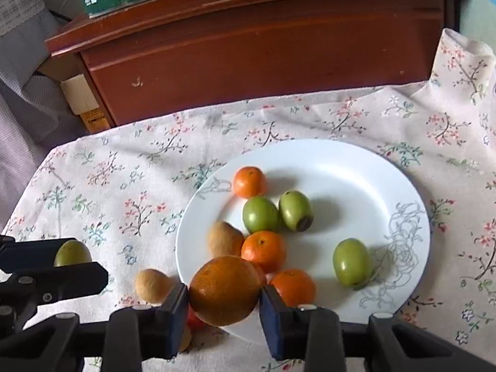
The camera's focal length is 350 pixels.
Question: If you sort the green fruit at (353, 261) and the orange at (264, 249) by x ascending, which is at index 0, the orange at (264, 249) or the green fruit at (353, 261)?
Answer: the orange

Question: If someone denied that the brown fruit at (225, 287) is farther from the camera than the orange at (264, 249), would they be right or wrong?
Answer: right

Question: Using clock directions with 12 straight ahead, is the white plate at (361, 197) nearer 9 o'clock or 3 o'clock for someone in front of the camera facing it?
Answer: 9 o'clock

